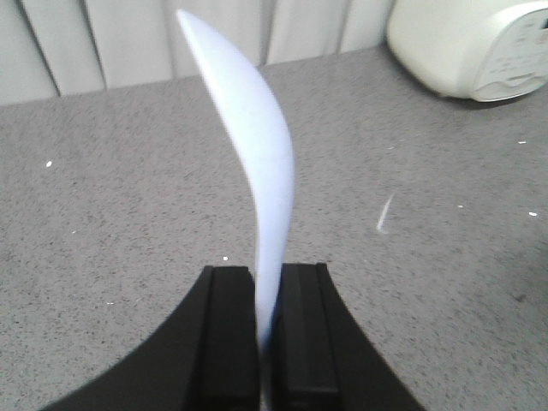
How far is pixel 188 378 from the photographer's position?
6.7 centimetres

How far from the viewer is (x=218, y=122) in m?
0.57

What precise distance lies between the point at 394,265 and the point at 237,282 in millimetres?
366

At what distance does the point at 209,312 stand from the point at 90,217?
40.4 cm

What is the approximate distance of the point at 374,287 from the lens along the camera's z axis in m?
0.42

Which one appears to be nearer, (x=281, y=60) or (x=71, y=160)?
(x=71, y=160)

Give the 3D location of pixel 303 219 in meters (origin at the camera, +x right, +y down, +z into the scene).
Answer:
(0.044, 0.035, 0.469)

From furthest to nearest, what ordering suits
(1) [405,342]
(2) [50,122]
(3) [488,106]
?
(3) [488,106] > (2) [50,122] > (1) [405,342]

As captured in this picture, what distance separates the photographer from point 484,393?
0.36 m

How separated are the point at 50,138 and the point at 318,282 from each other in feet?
1.70

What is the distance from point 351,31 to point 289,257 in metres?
0.40

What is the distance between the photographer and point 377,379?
7.2cm

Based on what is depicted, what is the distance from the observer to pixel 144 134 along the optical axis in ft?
1.78

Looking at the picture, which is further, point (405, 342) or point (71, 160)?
point (71, 160)

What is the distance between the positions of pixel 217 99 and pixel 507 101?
0.65m

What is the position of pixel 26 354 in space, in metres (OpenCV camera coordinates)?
(-0.202, 0.142, 0.364)

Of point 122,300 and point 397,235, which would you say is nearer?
point 122,300

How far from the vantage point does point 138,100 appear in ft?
1.92

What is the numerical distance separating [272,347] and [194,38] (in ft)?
0.24

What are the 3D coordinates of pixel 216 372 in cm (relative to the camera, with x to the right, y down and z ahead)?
(-0.9, 3.4, 7.8)

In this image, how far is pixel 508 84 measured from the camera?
567 millimetres

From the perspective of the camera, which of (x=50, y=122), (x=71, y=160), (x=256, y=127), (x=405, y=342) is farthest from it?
(x=50, y=122)

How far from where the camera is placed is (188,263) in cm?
42.7
